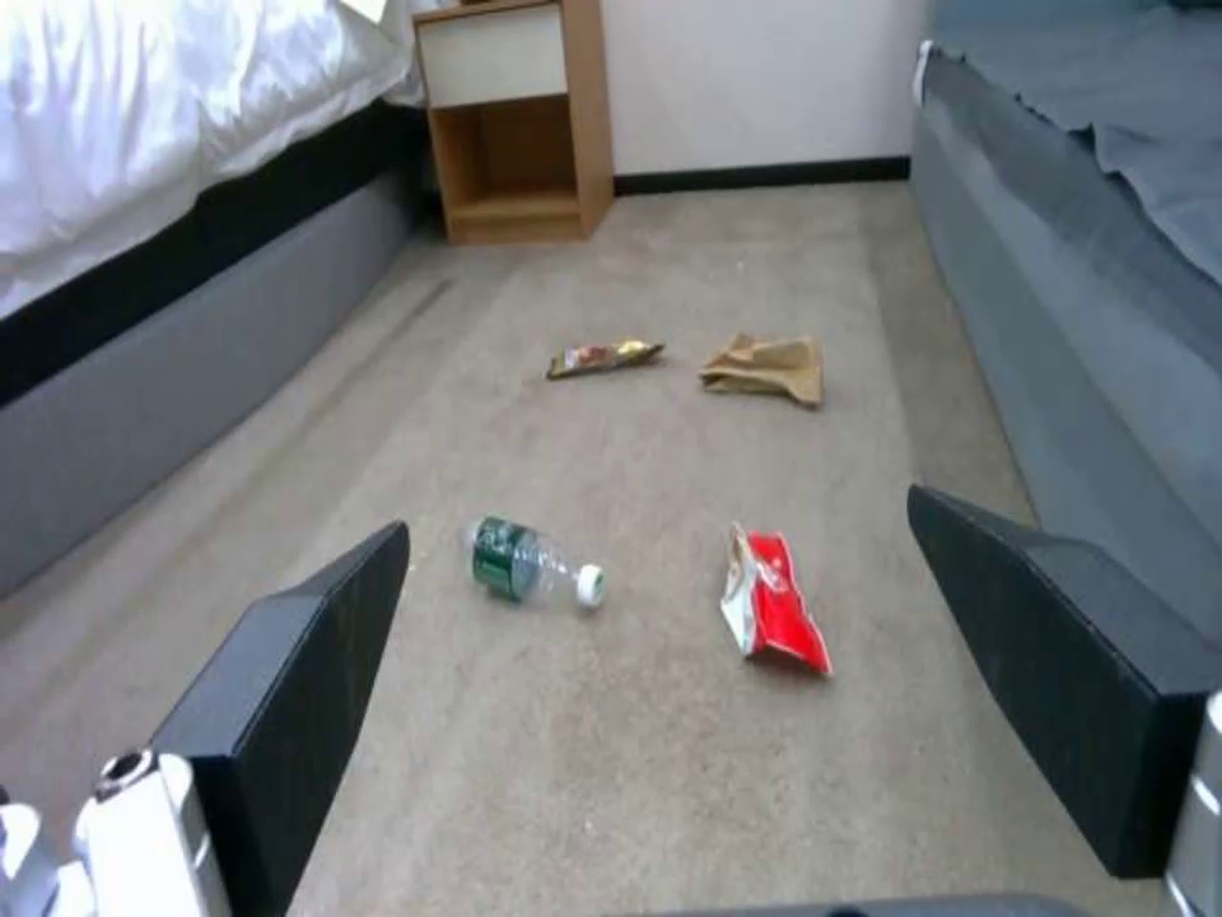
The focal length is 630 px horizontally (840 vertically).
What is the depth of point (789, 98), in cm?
166.2
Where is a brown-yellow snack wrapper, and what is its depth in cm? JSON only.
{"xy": [605, 357], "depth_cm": 108.5}
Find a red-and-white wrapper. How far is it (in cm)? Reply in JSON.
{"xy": [774, 611], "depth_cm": 59.3}
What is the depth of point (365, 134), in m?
1.48
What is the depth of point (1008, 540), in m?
0.10
